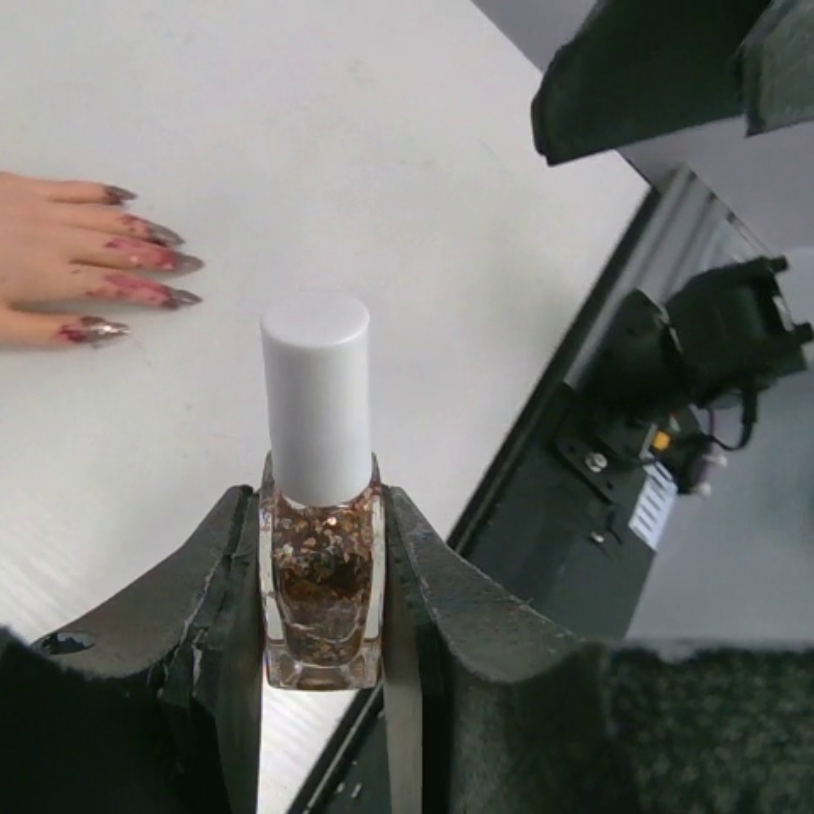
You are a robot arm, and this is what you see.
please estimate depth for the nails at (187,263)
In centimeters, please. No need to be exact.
44 cm.
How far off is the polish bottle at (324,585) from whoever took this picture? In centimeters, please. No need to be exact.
12 cm.
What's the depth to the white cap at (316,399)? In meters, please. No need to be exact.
0.10 m.
